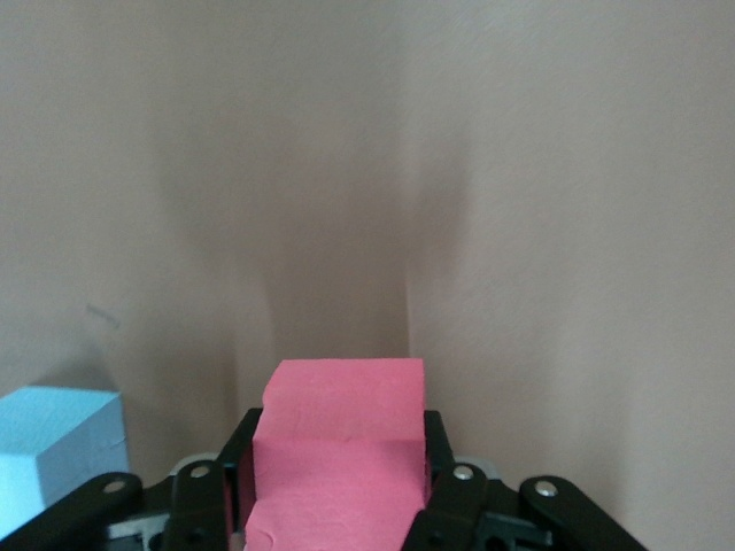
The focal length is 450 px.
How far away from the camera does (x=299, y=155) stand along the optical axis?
211 mm

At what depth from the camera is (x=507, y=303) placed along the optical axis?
0.716 ft

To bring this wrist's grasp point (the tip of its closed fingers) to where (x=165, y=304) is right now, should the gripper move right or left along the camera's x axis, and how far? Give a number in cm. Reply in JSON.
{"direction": "left", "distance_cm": 9.8}

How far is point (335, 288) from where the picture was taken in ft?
0.736

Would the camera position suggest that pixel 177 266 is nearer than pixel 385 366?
No

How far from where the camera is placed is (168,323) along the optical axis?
0.777 feet

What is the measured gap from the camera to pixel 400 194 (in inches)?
8.30

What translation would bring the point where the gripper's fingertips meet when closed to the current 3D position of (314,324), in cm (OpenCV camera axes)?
(-1.9, -4.0, 6.5)

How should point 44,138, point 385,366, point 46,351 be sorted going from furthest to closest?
point 46,351 > point 44,138 > point 385,366

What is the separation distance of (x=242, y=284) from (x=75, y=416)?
0.109 metres

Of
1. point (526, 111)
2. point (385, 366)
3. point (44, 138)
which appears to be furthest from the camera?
point (44, 138)

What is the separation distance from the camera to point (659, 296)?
21.1 centimetres

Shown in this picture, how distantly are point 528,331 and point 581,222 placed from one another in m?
0.058

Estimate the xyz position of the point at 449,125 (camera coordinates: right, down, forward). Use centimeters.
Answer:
(3.6, -7.0, 20.2)

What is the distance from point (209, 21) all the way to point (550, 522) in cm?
23.0

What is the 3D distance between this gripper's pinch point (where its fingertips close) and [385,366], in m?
0.034

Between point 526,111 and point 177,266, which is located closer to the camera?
point 526,111

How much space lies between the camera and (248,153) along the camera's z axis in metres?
0.213

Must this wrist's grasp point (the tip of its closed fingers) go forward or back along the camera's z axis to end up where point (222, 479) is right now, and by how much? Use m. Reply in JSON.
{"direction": "back", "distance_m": 0.051}

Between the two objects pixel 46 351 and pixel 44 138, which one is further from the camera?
pixel 46 351

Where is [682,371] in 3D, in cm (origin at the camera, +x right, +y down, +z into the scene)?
(15.4, 4.5, 21.8)

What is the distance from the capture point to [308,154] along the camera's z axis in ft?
0.690

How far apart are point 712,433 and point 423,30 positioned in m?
0.242

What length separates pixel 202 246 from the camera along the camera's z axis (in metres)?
0.225

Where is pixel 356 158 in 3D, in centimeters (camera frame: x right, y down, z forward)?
(-0.7, -5.7, 20.9)

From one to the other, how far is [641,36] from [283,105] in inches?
6.22

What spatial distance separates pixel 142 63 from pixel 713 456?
0.342m
